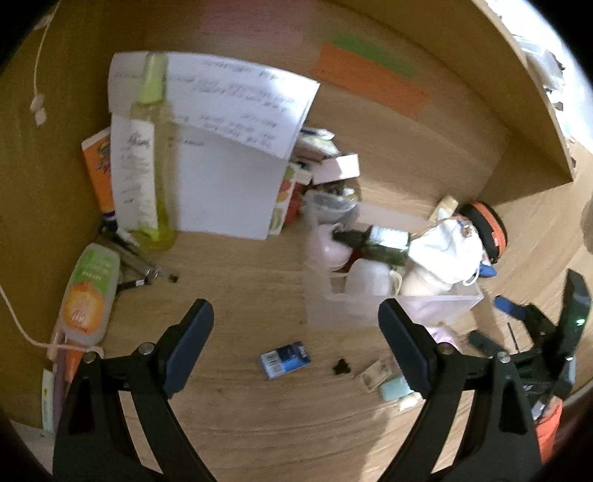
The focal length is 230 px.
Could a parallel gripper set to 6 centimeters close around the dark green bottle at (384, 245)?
yes

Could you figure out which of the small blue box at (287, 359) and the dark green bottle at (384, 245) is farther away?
dark green bottle

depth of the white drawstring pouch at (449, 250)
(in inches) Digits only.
9.2

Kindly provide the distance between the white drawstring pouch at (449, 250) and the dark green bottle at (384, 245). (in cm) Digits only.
9.0

